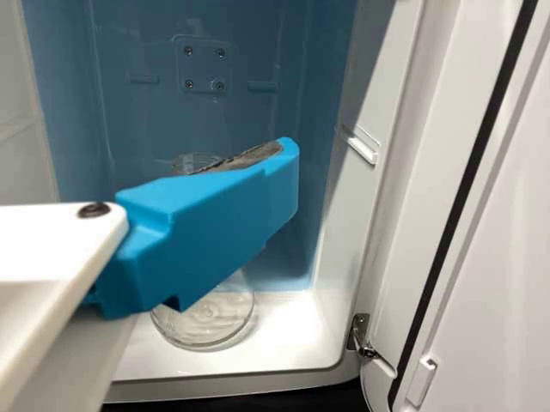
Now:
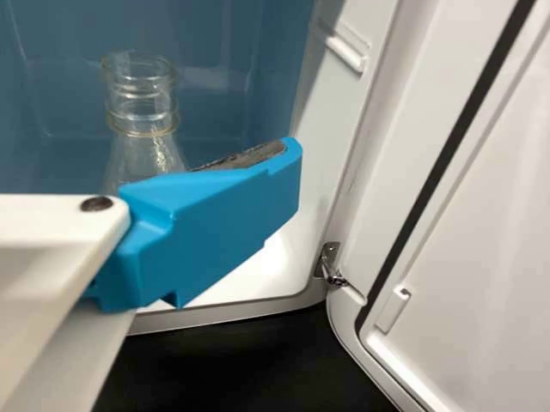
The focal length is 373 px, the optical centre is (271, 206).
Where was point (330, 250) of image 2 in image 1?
[360, 321]
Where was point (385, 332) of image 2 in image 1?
[417, 407]
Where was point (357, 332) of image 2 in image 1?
[391, 407]
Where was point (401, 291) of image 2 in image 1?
[428, 361]
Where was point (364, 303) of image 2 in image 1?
[395, 375]
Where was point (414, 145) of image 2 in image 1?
[423, 223]
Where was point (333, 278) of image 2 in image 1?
[364, 349]
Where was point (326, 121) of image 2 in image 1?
[351, 203]
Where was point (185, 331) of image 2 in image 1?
[224, 399]
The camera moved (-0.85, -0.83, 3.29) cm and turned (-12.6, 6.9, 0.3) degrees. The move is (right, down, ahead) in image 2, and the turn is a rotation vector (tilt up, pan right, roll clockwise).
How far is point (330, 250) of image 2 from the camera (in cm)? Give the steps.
Same point in image 1: (360, 321)
Lens distortion: small
With the camera's turn undone = (360, 321) rotated by (12.6, -6.9, -0.3) degrees = (311, 234)
Parallax in x = 311 - 330 = -19 px
Pixels from centre = 311 - 271 = 40 px
Depth = (focal length * move right - pixels from centre * move ahead) / parallax = (373 * (-0.85) - 40 * 3.29) / (-19) = (-317.05 - 131.6) / (-19) = -448.65 / (-19) = 23.6 cm
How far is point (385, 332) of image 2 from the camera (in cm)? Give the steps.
Same point in image 1: (417, 407)
Lens distortion: small
With the camera's turn undone = (417, 407) rotated by (12.6, -6.9, -0.3) degrees = (358, 305)
Parallax in x = 358 - 385 = -27 px
Pixels from centre = 358 - 271 = 87 px
Depth = (focal length * move right - pixels from centre * move ahead) / parallax = (373 * (-0.85) - 87 * 3.29) / (-27) = (-317.05 - 286.23) / (-27) = -603.28 / (-27) = 22.3 cm
